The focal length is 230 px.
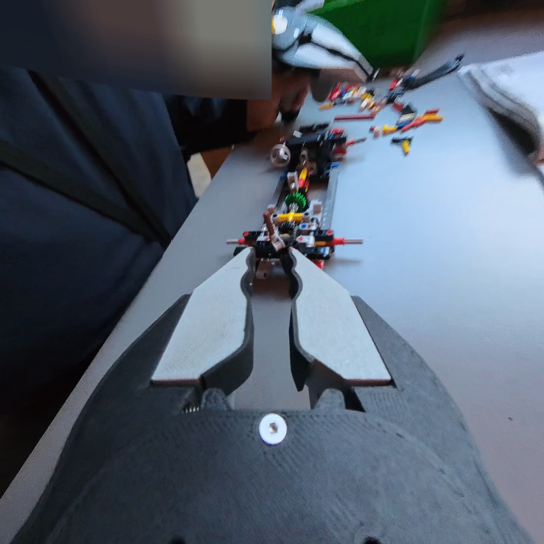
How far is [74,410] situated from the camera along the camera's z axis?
18.9 cm

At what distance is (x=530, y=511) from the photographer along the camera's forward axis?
0.335 ft

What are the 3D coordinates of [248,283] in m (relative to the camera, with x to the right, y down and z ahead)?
(-0.011, 0.006, 0.113)

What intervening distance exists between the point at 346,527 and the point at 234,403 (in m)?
0.139

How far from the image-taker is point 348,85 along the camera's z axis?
17.00 inches

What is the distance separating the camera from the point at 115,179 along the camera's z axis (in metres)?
0.240

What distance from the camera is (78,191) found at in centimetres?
20.4

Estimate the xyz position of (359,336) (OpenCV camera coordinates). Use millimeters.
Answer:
(29, 22, 77)

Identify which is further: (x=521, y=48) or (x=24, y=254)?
(x=521, y=48)

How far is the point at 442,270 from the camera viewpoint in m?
0.179

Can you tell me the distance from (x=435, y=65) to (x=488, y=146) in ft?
0.897

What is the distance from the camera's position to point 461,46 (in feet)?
1.369

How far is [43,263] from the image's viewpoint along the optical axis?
0.598ft

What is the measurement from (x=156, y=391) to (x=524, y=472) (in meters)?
0.171

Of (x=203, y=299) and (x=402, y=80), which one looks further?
(x=402, y=80)

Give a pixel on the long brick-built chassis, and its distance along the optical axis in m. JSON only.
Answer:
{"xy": [297, 218], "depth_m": 0.224}

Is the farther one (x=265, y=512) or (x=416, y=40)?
(x=416, y=40)

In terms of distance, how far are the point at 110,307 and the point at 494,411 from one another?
1.018ft
